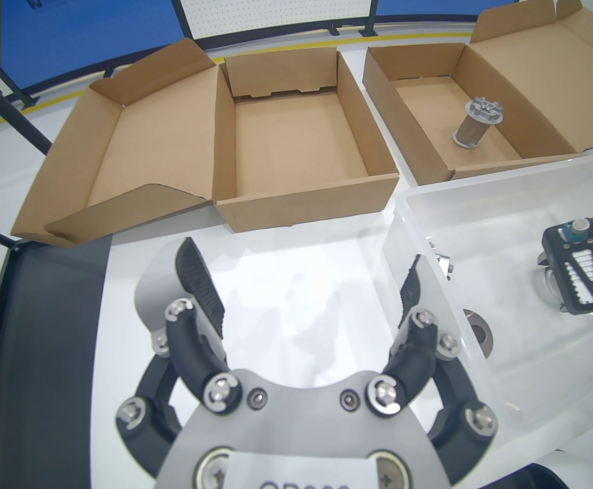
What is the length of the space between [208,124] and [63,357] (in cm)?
34.3

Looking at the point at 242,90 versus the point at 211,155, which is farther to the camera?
the point at 242,90

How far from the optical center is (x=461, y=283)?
25.3 cm

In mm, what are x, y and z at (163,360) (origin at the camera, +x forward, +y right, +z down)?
(82, -48, 43)

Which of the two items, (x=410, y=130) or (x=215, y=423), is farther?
(x=410, y=130)

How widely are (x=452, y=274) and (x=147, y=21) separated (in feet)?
3.605

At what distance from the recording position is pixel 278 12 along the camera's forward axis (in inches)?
21.34

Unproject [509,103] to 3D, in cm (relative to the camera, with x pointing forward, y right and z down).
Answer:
(32.6, 35.7, -23.3)

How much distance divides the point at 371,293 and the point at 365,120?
0.797 feet

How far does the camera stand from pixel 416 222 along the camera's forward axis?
0.195 m

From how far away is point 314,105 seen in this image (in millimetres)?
403

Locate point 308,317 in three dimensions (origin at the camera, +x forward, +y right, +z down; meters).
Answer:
(0.248, 0.021, 0.080)

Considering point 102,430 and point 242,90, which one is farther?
point 242,90

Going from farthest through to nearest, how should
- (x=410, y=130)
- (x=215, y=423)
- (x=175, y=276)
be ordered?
(x=410, y=130) → (x=175, y=276) → (x=215, y=423)

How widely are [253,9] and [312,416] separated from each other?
839mm

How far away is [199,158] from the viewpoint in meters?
0.273

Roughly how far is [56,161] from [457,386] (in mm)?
466

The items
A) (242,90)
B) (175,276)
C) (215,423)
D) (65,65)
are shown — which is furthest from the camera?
(65,65)

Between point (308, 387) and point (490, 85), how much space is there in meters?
0.554

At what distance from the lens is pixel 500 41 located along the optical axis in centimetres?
36.6

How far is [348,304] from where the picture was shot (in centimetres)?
25.2

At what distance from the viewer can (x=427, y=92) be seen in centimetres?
41.1

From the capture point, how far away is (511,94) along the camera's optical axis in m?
0.319
